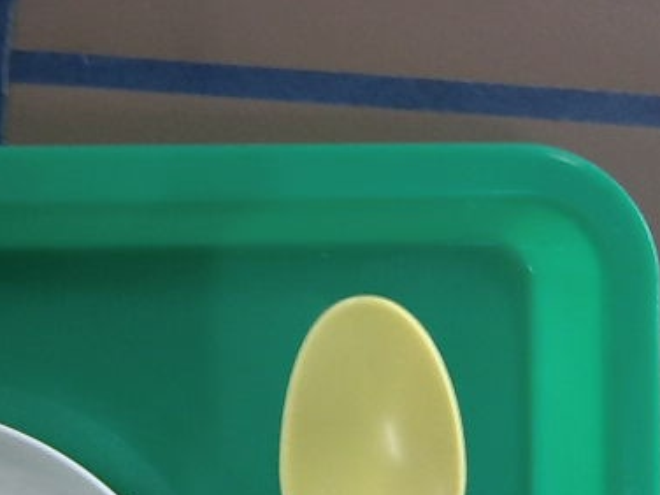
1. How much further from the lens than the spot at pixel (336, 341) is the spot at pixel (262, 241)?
~69mm.
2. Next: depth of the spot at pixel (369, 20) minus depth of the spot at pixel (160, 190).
~31mm.
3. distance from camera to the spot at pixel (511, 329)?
~225mm.
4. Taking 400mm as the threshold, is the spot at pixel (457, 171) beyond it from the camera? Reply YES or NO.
NO.
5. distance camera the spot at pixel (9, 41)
~225mm.
